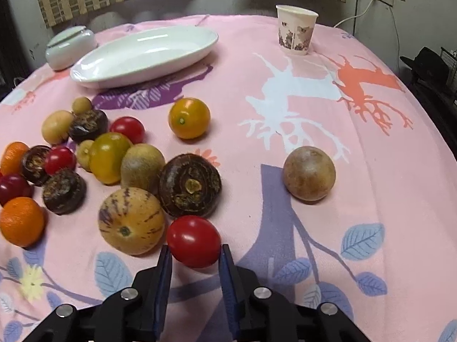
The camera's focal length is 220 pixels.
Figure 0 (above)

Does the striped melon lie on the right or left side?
left

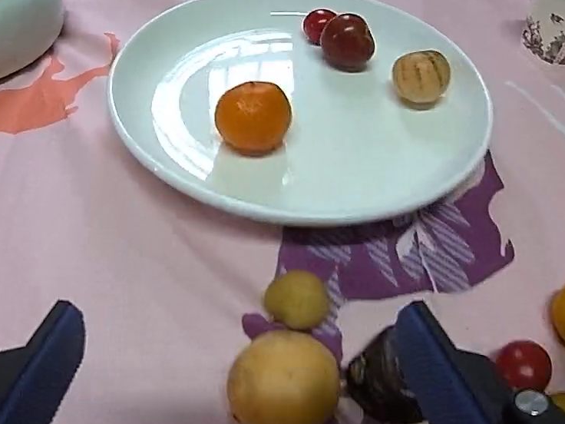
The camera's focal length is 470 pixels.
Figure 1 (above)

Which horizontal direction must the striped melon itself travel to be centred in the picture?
left

